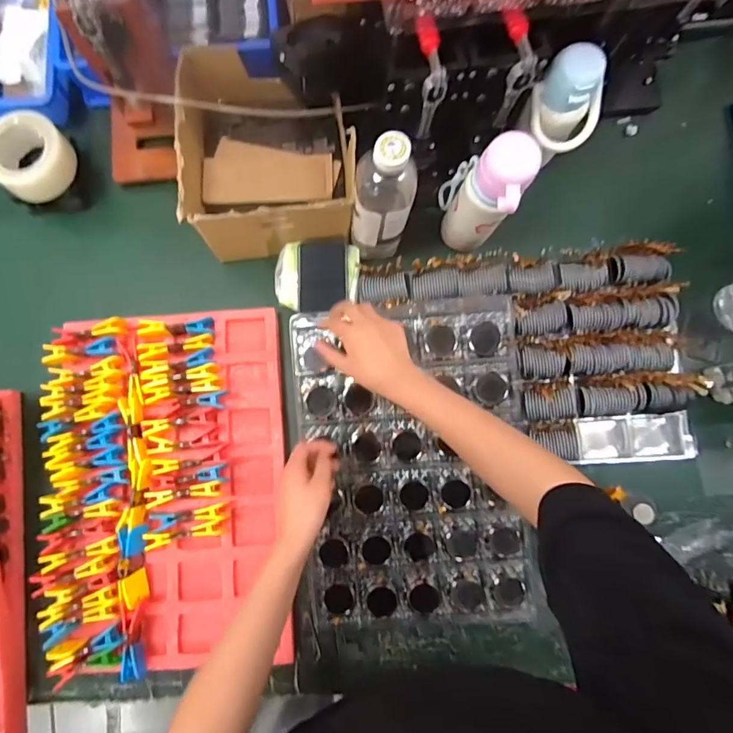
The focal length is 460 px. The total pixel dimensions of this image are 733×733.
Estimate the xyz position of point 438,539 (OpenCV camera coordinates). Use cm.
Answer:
(9.4, 24.0, 65.4)

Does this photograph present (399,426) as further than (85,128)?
No

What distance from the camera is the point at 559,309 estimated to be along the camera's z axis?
0.69m

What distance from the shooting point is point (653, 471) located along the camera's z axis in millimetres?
730

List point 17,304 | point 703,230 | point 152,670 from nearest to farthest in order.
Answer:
point 152,670 < point 17,304 < point 703,230

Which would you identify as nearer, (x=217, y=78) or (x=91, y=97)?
(x=217, y=78)

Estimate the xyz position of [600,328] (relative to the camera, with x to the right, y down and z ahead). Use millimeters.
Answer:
(321, -51, 691)

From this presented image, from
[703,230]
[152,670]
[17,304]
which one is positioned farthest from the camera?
[703,230]

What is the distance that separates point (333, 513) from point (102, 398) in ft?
1.23

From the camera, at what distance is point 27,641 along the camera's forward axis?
613mm

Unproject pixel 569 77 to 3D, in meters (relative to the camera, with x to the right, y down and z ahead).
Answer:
(0.249, -0.363, 0.617)

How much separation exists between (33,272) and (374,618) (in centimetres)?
76.3

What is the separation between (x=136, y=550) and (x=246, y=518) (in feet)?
0.51

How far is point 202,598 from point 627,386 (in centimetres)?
65.3

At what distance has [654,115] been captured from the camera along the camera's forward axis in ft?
2.63

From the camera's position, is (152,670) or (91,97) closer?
(152,670)

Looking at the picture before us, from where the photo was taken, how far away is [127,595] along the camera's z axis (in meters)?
0.59

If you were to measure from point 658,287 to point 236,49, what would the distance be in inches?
27.57

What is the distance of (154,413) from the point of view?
2.172 ft

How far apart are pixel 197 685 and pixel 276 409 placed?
361 mm

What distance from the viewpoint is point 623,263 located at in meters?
0.70

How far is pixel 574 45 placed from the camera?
2.002ft

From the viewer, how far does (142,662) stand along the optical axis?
61.1cm
